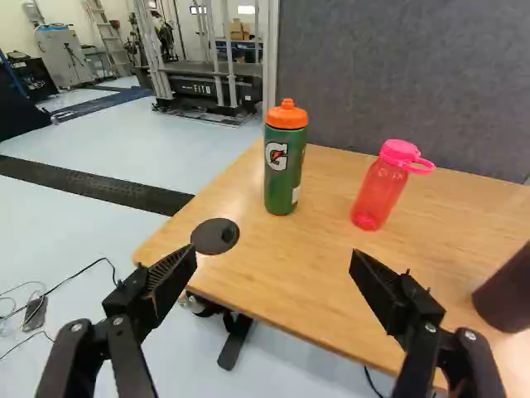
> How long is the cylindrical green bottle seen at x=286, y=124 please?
22.0 cm.
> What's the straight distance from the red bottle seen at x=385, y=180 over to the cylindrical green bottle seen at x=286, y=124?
19.4 cm.
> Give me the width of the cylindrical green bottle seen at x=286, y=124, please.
6.9 cm.
